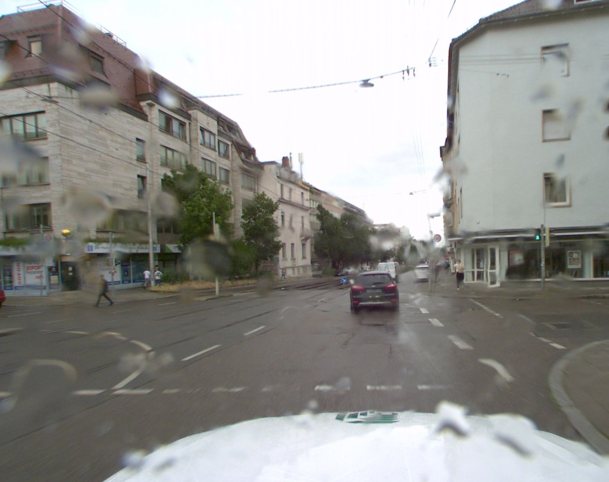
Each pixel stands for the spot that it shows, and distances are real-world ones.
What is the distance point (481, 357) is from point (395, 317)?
598 centimetres

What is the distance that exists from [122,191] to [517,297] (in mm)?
31035

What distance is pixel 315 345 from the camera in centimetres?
789

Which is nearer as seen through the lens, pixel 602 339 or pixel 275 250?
pixel 602 339

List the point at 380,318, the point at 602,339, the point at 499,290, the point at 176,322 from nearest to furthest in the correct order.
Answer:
the point at 602,339
the point at 380,318
the point at 176,322
the point at 499,290

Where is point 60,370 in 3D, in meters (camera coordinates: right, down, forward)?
(-3.95, 2.13, 6.89)

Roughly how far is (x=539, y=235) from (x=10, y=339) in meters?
18.4

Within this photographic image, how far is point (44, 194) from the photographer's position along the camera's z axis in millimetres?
30250

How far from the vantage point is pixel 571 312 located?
421 inches

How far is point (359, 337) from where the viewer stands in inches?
335

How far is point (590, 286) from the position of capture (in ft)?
54.4

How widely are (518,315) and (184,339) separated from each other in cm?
926

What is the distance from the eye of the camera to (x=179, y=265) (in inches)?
1595

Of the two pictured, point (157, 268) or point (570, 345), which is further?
point (157, 268)

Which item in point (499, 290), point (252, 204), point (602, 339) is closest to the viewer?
point (602, 339)

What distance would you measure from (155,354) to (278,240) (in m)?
45.1

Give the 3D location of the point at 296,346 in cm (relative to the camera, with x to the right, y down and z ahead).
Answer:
(-11, 216, 789)

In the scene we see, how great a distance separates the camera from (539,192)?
1761 cm

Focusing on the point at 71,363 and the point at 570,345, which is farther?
the point at 71,363

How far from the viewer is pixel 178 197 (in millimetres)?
35697

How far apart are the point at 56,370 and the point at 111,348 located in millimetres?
1772

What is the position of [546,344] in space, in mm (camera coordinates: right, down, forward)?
(4659, 1952, 6598)

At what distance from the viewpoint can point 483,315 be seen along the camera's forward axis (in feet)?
36.1
